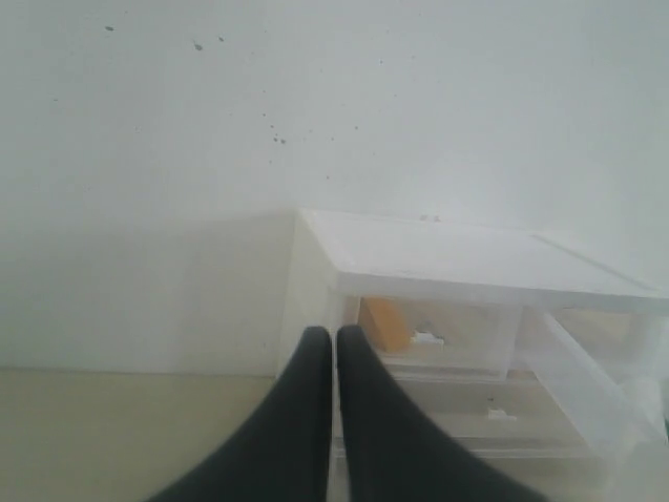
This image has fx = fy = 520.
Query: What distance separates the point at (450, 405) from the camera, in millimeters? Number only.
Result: 491
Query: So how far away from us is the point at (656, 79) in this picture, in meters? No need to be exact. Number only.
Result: 0.70
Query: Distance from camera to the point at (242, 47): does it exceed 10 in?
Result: yep
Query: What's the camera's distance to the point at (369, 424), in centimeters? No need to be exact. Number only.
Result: 8
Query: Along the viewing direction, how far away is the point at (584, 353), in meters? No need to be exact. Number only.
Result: 0.52
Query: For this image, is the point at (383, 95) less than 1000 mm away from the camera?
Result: yep
